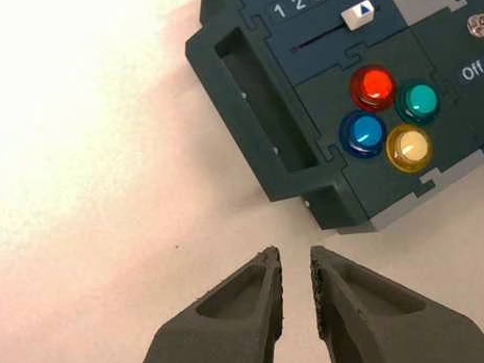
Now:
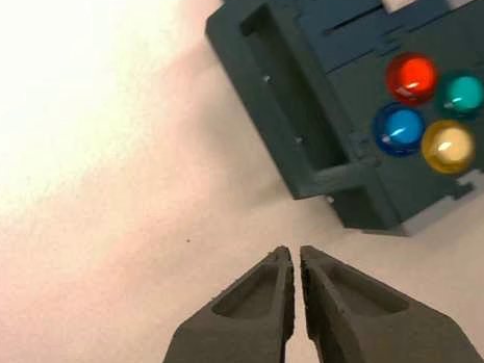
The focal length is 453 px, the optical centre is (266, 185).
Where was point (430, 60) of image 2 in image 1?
[388, 72]
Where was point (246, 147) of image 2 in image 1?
[228, 158]
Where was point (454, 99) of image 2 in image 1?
[412, 105]
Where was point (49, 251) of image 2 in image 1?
[47, 260]
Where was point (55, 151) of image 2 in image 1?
[52, 167]
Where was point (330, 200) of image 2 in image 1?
[307, 204]
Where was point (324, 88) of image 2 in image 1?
[293, 100]
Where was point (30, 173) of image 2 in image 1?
[29, 188]
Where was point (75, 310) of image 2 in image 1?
[72, 315]
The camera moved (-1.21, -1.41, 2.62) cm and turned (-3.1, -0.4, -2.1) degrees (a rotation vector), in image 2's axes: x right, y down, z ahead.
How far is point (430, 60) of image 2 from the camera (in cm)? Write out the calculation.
In image 1: (388, 72)
Lens distortion: small
Without the rotation = (388, 72) rotated by (3.1, 0.4, 2.1) degrees = (398, 50)
Shift in x = 398 - 430 = -32 px
Pixels from centre = 398 - 266 = 132 px
Depth = (focal length * move right - pixels from centre * move ahead) / shift = (453 * (-1.21) - 132 * 2.62) / (-32) = (-548.13 - 345.84) / (-32) = -893.97 / (-32) = 27.9 cm
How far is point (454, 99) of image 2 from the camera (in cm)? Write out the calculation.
In image 1: (412, 105)
Lens distortion: small
Without the rotation = (412, 105) rotated by (3.1, 0.4, 2.1) degrees = (420, 85)
Shift in x = 420 - 454 = -34 px
Pixels from centre = 420 - 266 = 154 px
Depth = (focal length * move right - pixels from centre * move ahead) / shift = (453 * (-1.21) - 154 * 2.62) / (-34) = (-548.13 - 403.48) / (-34) = -951.61 / (-34) = 28.0 cm
